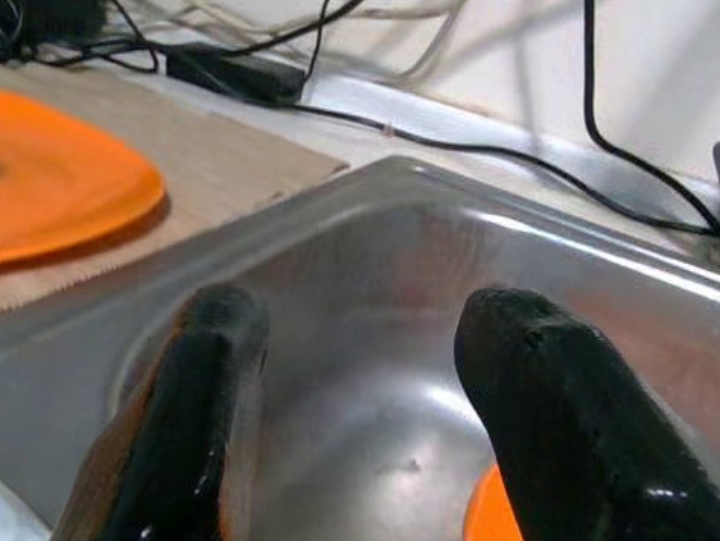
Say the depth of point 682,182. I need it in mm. About 488 mm from the camera.
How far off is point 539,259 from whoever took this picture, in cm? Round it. It's roughly 44 cm from the lens.
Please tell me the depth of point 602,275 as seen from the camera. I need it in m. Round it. About 0.43 m.
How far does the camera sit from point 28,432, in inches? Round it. Roughly 7 in.
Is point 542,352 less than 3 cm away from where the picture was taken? No.
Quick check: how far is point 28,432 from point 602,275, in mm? Roughly 369 mm in a straight line.
